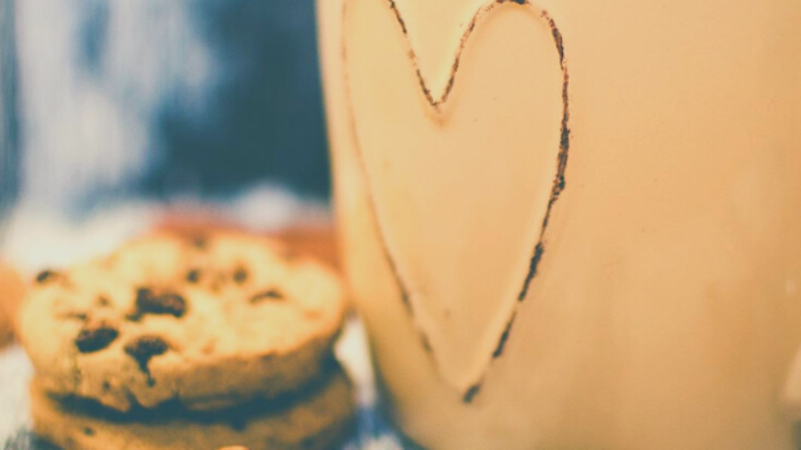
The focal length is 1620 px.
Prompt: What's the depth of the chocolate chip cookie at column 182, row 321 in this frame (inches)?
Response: Approximately 9.7 in.

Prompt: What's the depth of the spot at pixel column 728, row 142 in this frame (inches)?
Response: Approximately 8.9 in.

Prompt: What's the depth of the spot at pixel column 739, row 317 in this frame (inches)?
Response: Approximately 9.3 in.

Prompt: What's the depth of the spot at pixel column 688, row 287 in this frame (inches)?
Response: Approximately 9.2 in.

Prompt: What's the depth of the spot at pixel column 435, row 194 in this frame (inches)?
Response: Approximately 9.3 in.

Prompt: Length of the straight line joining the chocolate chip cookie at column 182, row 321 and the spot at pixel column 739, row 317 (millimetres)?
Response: Roughly 84 mm.

